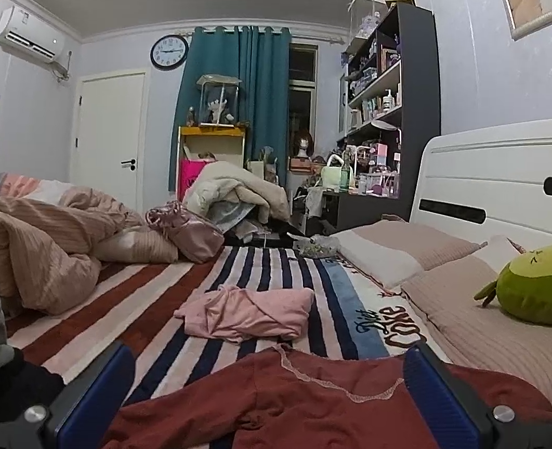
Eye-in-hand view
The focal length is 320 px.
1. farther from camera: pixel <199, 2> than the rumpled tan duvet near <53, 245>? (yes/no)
Yes
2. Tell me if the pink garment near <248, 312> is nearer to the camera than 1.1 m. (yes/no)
Yes
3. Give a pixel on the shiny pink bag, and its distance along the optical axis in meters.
<186, 229>, 1.1 m
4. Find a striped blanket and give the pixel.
<168, 312>
